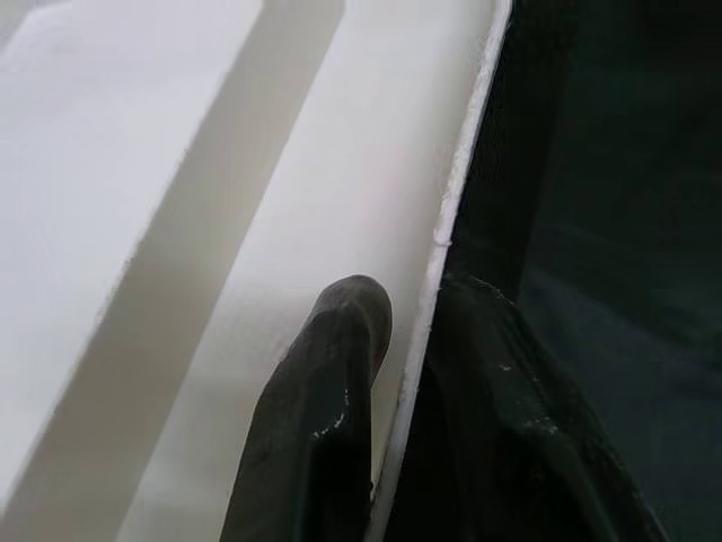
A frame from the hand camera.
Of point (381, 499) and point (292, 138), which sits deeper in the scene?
point (292, 138)
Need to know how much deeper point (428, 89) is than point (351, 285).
5.4 centimetres
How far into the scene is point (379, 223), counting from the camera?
14.5 centimetres
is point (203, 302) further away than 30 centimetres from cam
no
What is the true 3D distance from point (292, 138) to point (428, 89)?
5.1 centimetres
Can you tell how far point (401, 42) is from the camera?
17.4 centimetres
